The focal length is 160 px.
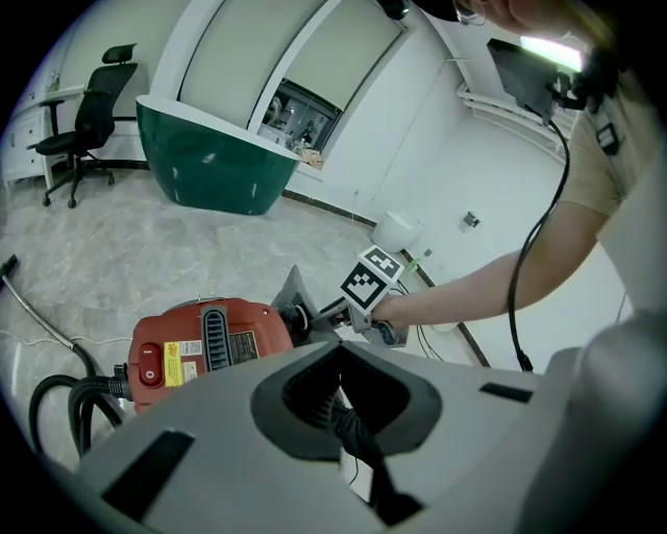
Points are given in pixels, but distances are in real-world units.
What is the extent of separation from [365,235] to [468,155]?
6.270 feet

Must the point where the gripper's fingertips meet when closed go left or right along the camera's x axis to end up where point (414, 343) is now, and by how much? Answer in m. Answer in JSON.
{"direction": "right", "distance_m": 0.613}

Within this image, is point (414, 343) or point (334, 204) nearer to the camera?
point (414, 343)

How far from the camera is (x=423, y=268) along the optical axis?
2.129 meters

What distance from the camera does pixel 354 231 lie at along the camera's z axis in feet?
6.569

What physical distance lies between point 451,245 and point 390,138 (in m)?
1.582

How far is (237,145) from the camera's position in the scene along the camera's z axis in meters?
0.669

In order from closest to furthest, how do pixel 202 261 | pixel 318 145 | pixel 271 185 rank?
pixel 202 261 < pixel 271 185 < pixel 318 145

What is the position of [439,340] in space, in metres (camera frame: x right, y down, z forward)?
(0.990, 0.719, 1.296)

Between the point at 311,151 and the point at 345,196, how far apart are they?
728 millimetres

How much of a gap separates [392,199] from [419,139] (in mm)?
968

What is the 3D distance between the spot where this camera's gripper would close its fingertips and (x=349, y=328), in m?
0.812

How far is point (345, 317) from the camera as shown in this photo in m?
0.271

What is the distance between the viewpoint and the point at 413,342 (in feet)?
3.713

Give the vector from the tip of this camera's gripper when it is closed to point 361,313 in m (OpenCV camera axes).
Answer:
(0.028, 0.017, 0.121)

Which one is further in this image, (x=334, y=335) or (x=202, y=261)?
(x=202, y=261)

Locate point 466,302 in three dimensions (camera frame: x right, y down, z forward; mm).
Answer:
(191, 54, 192)

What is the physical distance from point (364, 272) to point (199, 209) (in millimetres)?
1269

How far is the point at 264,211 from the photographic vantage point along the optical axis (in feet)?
3.926

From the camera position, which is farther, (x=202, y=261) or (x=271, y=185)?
(x=271, y=185)

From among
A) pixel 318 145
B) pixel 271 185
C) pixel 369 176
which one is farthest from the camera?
pixel 369 176

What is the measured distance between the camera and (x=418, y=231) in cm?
201.0

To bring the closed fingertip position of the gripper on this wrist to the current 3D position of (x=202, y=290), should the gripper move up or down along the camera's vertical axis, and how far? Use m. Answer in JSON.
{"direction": "down", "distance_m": 0.054}

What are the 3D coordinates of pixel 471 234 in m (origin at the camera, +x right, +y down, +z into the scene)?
(1.704, -0.411, 1.629)

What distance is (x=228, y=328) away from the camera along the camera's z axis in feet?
0.653

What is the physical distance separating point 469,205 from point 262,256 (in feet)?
7.887

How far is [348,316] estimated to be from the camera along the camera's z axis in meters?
0.265
